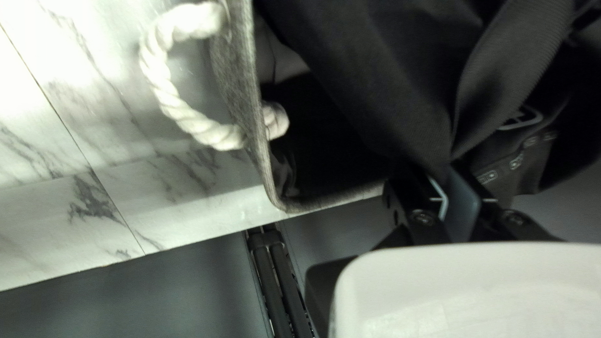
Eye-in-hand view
- closer to camera: the surface at [132, 194] or the surface at [490, 322]? Answer in a sentence.
- Between the surface at [132, 194] and the surface at [490, 322], the one that comes first in depth is the surface at [490, 322].
- Tell me the depth offset from the surface at [389, 50] to the surface at [188, 300]. In centimeters, please. Answer in a sentence.
- The camera's distance to the surface at [188, 300] is greater than its distance to the surface at [389, 50] by 29.5 cm.
- Checking: how far is the surface at [571, 306] from my camera right now in centimeters? Answer in a sentence.
- The distance between the lens and the surface at [571, 306] is 6.5 cm.
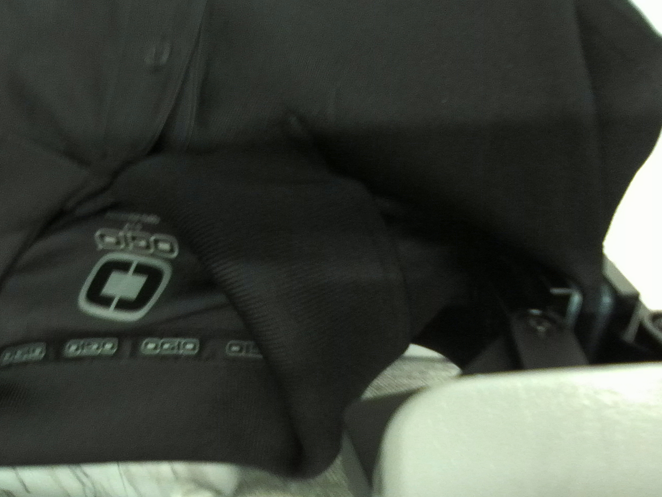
- closer to camera: the surface at [482, 150] or the surface at [203, 486]? Answer in a sentence.
- Between the surface at [482, 150] and the surface at [203, 486], the one that comes first in depth is the surface at [482, 150].
- Tell me the depth offset from the surface at [503, 451] to the surface at [605, 282]. In centimeters, please. Answer in a sentence.
- The camera's distance to the surface at [605, 282] is greater than its distance to the surface at [503, 451] by 5.5 cm.
- Checking: how far is the surface at [513, 268] from my camera right now in centimeters? Answer in a sentence.
- The distance between the lens and the surface at [513, 268] is 13.2 cm.
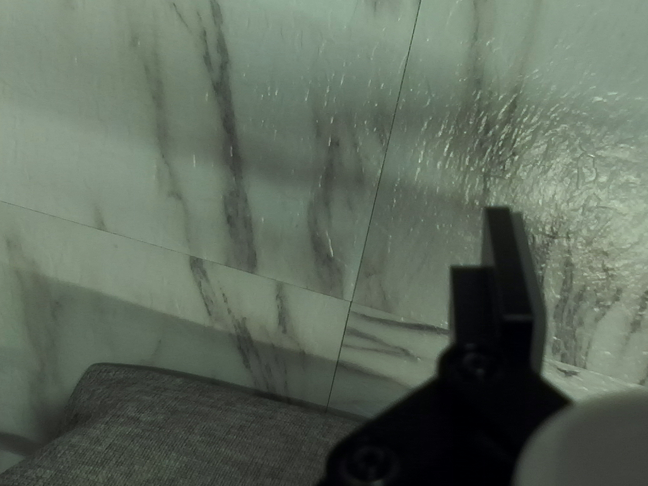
- closer to camera: the surface at [3, 49] or the surface at [476, 326]? Answer in a sentence.
- Between the surface at [3, 49] and the surface at [476, 326], the one that comes first in depth is the surface at [476, 326].
- Checking: how far is the surface at [399, 130] from my camera right now in centimeters? Answer in a sentence.
- The distance between the lens and the surface at [399, 130] is 32.6 cm.
